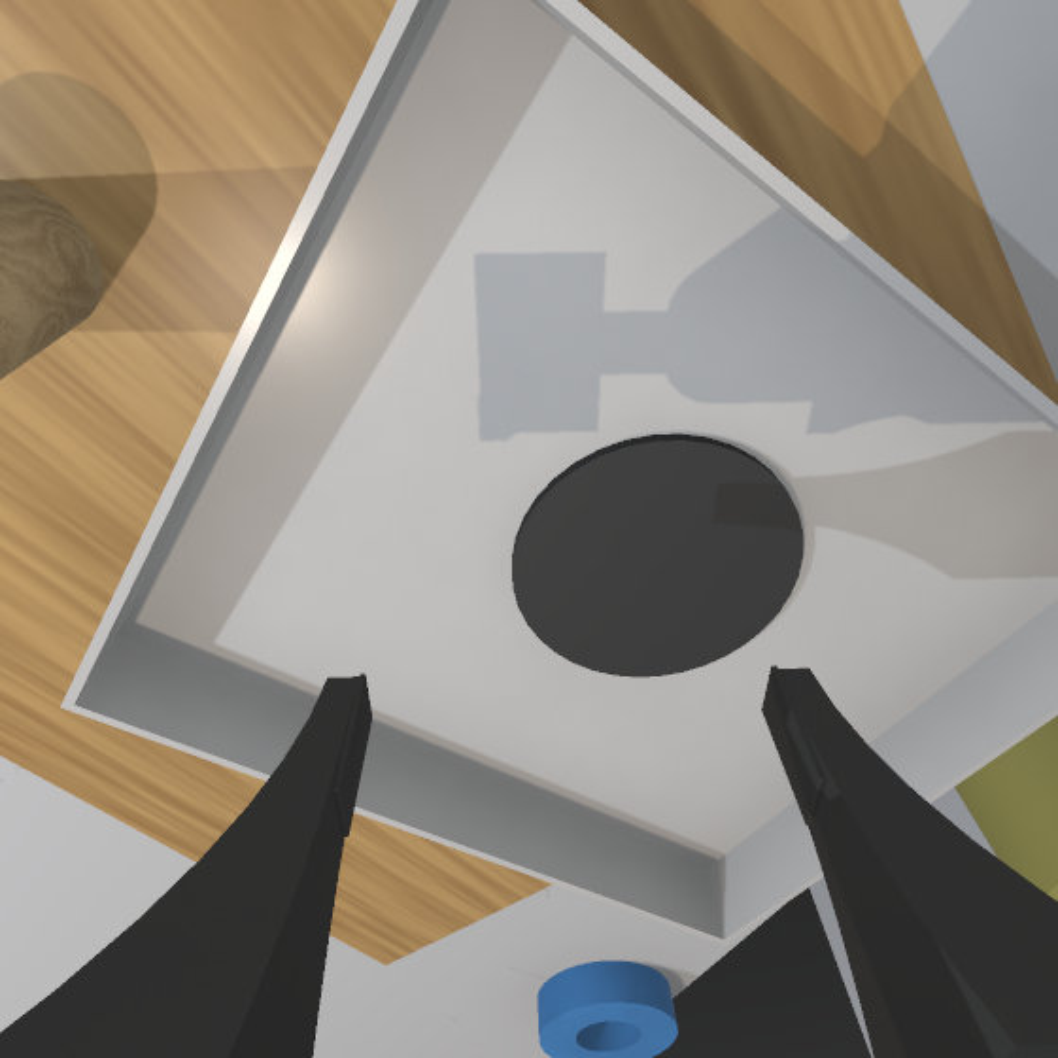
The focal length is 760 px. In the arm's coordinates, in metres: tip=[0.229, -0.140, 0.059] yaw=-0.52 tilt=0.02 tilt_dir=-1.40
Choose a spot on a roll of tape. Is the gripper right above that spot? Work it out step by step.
Roll of tape: pixel (607, 1000)
Going straight down, the gripper lands at: (544, 478)
Offset right in the picture ≈ 0.032 m
Offset up in the picture ≈ -0.270 m
Picture right, in the arm's axes = (cos(yaw), sin(yaw)) = (cos(-0.52), sin(-0.52)) = (0.868, -0.497)
Picture up, in the arm's axes = (-sin(yaw), cos(yaw)) = (0.497, 0.868)
Move = offset right * picture right + offset up * picture up = 0.032 * (0.868, -0.497) + (-0.270) * (0.497, 0.868) = (-0.106, -0.250) m
Target = tip + move = (0.229, -0.140) + (-0.106, -0.250) = (0.123, -0.390) m
Distance to move = sqrt((-0.106)^2 + (-0.250)^2) = 0.272 m
Lined up (within 0.02 m)? 0.272 >= 0.02, so no
